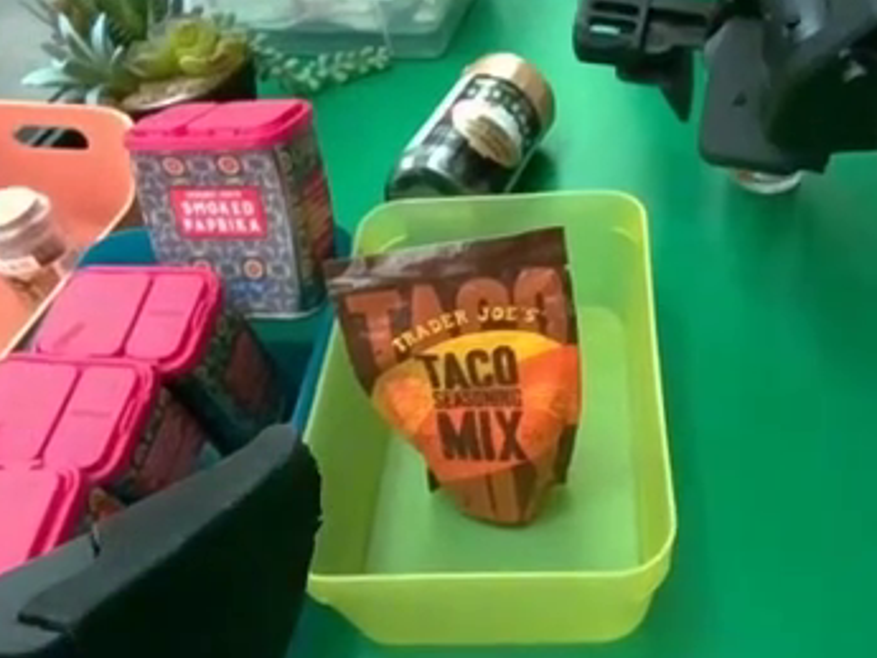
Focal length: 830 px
Input: To pick up the brown packet at 453,308, how wide is it across? Roughly is fine.
Output: 3 inches.
Input: What's the camera's distance to the brown packet at 453,308? Roughly is fine.
Output: 11 inches.
